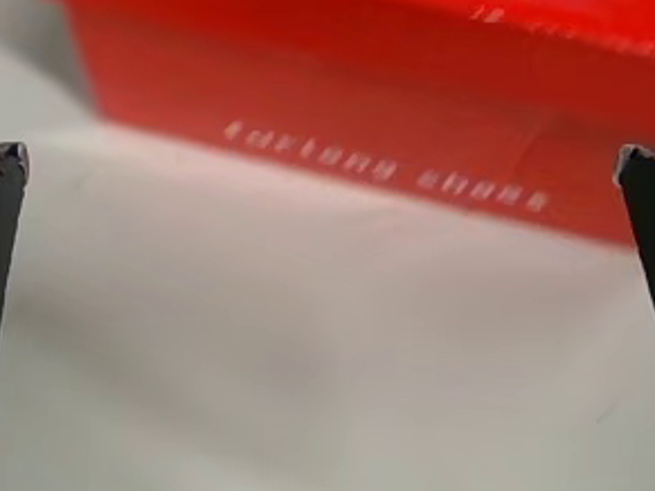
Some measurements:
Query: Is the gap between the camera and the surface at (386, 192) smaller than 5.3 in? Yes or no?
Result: no
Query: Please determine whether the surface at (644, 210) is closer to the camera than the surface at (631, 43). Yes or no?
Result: yes
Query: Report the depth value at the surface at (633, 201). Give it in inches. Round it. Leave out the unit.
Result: 4
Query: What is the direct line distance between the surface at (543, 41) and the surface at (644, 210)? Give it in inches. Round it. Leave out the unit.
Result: 4
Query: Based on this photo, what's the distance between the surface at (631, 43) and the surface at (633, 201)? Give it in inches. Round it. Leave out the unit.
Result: 4
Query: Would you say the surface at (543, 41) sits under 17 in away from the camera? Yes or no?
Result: yes
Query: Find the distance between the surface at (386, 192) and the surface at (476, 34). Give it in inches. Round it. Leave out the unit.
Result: 3
